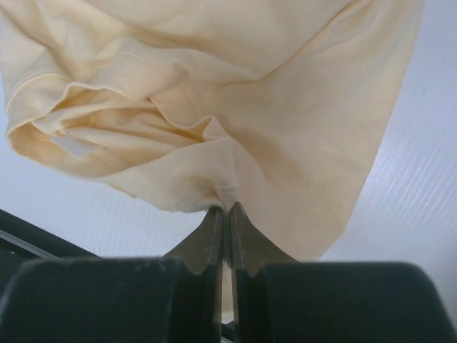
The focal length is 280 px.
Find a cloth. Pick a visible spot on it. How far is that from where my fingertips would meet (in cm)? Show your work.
Where the fingertips would meet: pixel (227, 206), depth ≈ 14.9 cm
Cloth: pixel (193, 105), depth ≈ 19.5 cm
Forward = object depth − fingertip depth = 19.5 − 14.9 = 4.6 cm
Right of the fingertips ≈ -2.5 cm
Down from the fingertips ≈ -6.5 cm
Total distance = √(forward² + right² + down²) = √(4.6² + (-2.5)² + (-6.5)²) = 8.3 cm
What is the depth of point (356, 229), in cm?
20.9
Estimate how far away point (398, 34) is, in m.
0.172
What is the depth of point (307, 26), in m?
0.172
